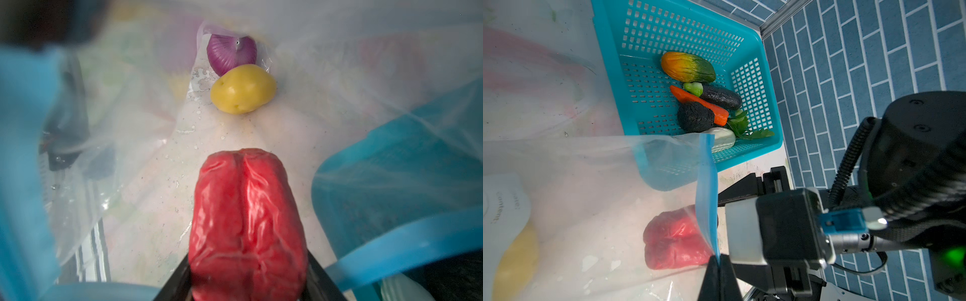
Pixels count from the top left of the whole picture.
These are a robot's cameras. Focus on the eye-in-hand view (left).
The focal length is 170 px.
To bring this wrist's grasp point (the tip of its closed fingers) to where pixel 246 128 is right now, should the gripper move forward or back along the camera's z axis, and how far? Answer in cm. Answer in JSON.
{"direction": "forward", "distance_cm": 17.2}

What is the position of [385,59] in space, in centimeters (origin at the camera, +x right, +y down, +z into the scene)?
(20.0, -13.3, 24.5)

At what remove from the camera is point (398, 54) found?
0.243 metres

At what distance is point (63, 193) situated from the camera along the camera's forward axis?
0.316 metres

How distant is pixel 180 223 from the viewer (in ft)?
0.858

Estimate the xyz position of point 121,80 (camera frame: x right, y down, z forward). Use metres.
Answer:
(-0.248, -0.144, 0.340)

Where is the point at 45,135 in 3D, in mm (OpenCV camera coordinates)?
(-396, -41, 337)

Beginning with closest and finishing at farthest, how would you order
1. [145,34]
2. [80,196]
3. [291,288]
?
[291,288], [80,196], [145,34]

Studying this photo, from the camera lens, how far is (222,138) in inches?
10.69

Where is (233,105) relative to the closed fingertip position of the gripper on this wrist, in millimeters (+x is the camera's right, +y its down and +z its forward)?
(-15, -114, 131)

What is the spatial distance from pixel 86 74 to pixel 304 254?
51.1 centimetres

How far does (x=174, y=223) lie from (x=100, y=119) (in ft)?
0.825

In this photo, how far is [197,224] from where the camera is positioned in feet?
0.243

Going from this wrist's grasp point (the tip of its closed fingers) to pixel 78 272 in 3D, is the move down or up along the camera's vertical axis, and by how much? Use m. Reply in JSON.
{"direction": "down", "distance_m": 0.129}

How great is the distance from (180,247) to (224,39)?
0.289m

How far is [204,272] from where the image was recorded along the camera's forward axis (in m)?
0.068

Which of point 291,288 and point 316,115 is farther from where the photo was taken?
point 316,115

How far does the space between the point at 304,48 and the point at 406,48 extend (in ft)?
0.458

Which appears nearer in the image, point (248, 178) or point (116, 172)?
point (248, 178)

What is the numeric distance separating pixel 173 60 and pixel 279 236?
0.357 meters

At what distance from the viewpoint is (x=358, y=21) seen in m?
0.264

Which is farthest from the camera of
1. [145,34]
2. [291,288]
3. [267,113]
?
[145,34]

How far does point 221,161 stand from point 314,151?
19.0cm

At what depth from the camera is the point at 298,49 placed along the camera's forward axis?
27.4 cm

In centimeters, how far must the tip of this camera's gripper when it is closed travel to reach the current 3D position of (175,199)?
20.8

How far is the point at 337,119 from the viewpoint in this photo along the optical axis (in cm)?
24.2

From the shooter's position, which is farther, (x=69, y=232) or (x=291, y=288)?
(x=69, y=232)
